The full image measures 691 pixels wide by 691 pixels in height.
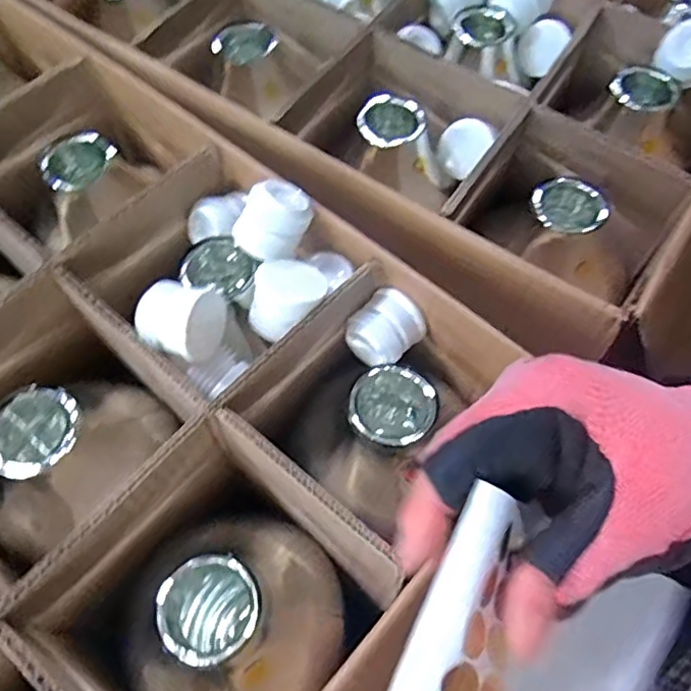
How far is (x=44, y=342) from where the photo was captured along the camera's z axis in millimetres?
439

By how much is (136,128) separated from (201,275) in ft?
0.66

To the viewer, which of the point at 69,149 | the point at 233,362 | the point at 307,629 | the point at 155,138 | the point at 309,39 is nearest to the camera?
the point at 307,629

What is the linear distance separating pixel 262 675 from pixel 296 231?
10.15 inches

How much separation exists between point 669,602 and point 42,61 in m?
0.62

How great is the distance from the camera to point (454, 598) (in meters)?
0.16

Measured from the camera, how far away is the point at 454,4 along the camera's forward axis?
53.8cm

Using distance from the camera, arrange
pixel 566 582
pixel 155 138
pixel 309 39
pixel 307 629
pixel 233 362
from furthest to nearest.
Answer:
pixel 309 39
pixel 155 138
pixel 233 362
pixel 307 629
pixel 566 582

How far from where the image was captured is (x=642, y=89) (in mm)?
536

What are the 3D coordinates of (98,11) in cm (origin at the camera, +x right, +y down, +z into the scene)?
(-21.9, -29.5, 55.4)

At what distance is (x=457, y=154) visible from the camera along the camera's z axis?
0.49 meters

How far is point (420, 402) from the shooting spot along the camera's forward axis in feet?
1.16

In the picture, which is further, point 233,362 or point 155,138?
point 155,138

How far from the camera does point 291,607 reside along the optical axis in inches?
13.73

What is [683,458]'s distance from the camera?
17.3 cm

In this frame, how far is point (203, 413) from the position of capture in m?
0.34

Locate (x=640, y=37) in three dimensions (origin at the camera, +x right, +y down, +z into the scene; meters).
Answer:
(0.248, -0.258, 0.520)

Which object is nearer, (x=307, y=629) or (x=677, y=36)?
(x=307, y=629)

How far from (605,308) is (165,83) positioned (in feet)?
1.16

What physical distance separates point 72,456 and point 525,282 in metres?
0.31

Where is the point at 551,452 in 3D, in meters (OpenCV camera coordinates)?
(0.058, 0.030, 0.170)

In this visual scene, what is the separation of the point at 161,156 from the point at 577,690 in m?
0.48
